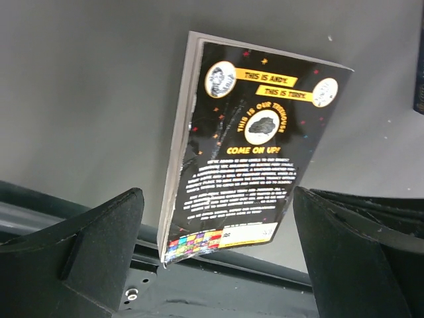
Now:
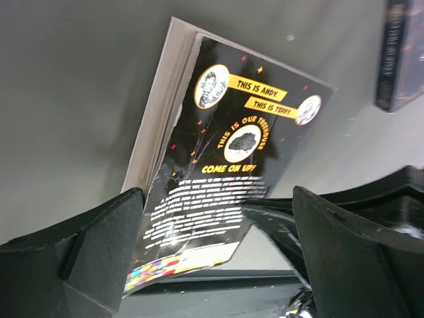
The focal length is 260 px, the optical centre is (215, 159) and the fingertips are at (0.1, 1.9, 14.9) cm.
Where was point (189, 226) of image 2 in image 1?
[224, 203]
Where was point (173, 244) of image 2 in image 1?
[212, 219]
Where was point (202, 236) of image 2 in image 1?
[239, 213]
